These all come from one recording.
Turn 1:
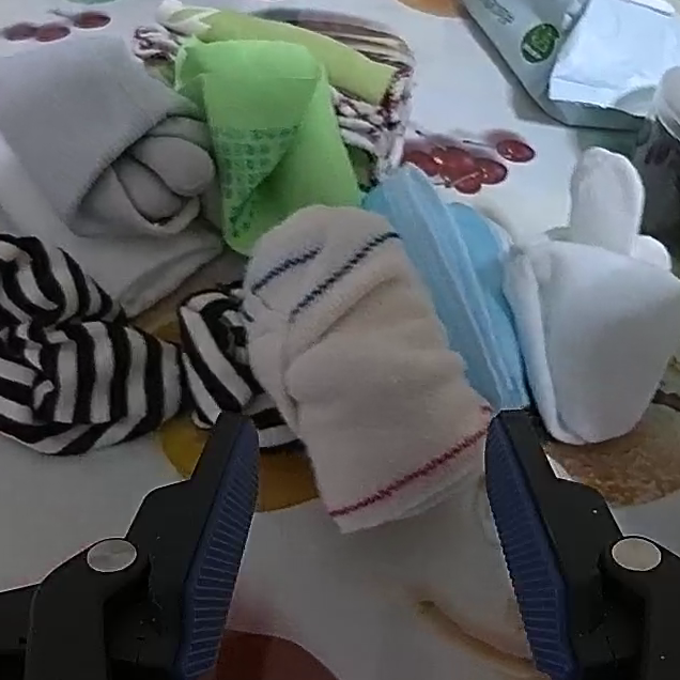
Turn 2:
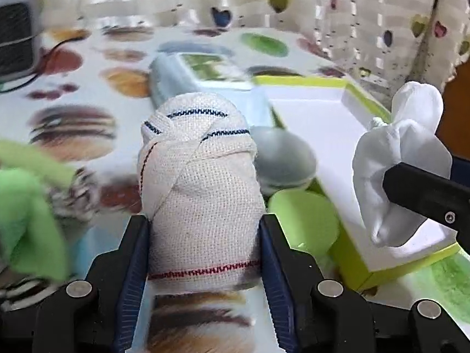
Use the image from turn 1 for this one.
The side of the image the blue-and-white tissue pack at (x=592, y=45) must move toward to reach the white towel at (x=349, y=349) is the left.
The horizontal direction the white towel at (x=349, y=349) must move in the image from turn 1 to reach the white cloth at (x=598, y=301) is right.
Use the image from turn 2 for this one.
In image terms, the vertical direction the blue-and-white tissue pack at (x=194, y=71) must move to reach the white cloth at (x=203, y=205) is down.
